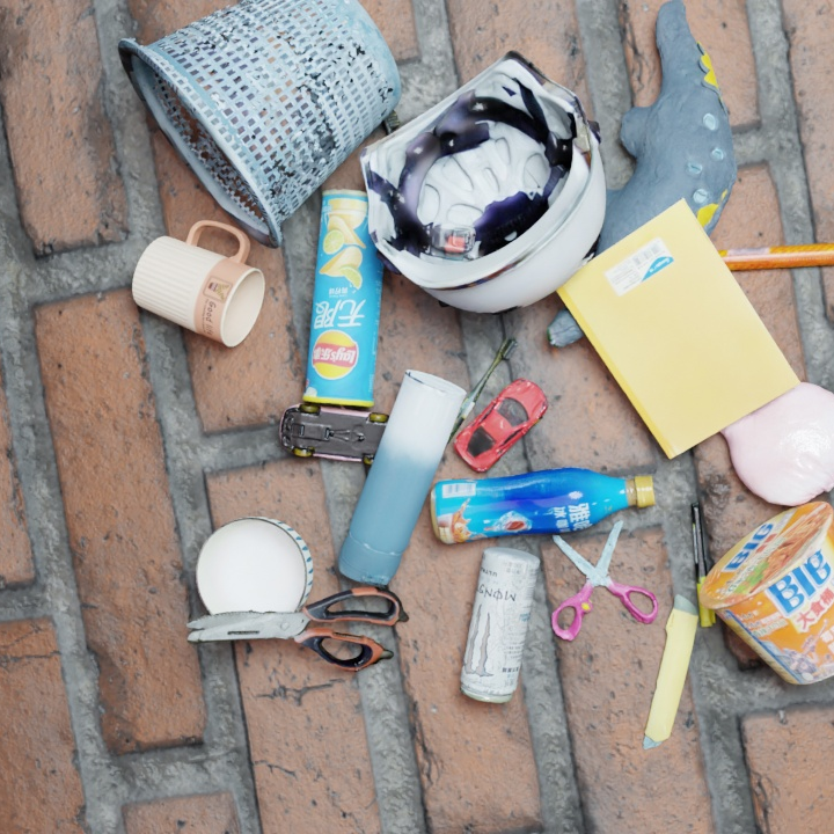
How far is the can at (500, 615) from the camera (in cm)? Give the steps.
Edges: (512, 548), (484, 701)
Actual size across the view ≈ 15.6 cm
Apparent size = √((512 − 484)² + (701 − 548)²) = 156 px
Focal length ≈ 1060 px
Distance from the camera = focal length × actual size ÷ apparent size = 1060 × 15.6 ÷ 156 = 106.0 cm
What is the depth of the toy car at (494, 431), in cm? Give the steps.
Edges: (462, 459), (540, 387)
Actual size across the view ≈ 10.7 cm
Apparent size = √((540 − 462)² + (459 − 387)²) = 106 px
Distance from the camera = focal length × actual size ÷ apparent size = 1060 × 10.7 ÷ 106 = 107.0 cm
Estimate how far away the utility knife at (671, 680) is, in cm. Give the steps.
Edges: (684, 597), (653, 748)
Actual size across the view ≈ 15.5 cm
Apparent size = √((684 − 653)² + (748 − 597)²) = 154 px
Distance from the camera = focal length × actual size ÷ apparent size = 1060 × 15.5 ÷ 154 = 106.7 cm
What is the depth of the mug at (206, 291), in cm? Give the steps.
Edges: (141, 254), (262, 305)
Actual size across the view ≈ 13.3 cm
Apparent size = √((262 − 141)² + (305 − 254)²) = 131 px
Distance from the camera = focal length × actual size ÷ apparent size = 1060 × 13.3 ÷ 131 = 107.6 cm
